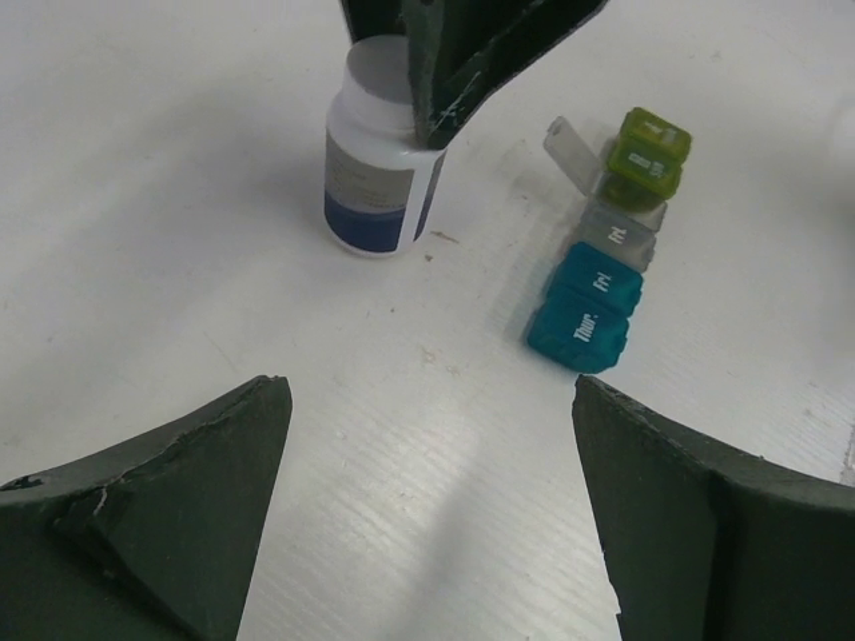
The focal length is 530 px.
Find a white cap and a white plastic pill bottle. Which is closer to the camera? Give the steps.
White cap: at (376, 90), depth ≈ 18.5 cm
White plastic pill bottle: at (381, 180), depth ≈ 21.1 cm
Depths: 18.5 < 21.1
Closer: white cap
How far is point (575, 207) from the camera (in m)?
0.299
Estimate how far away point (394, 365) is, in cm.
23.5
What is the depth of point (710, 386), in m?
0.265
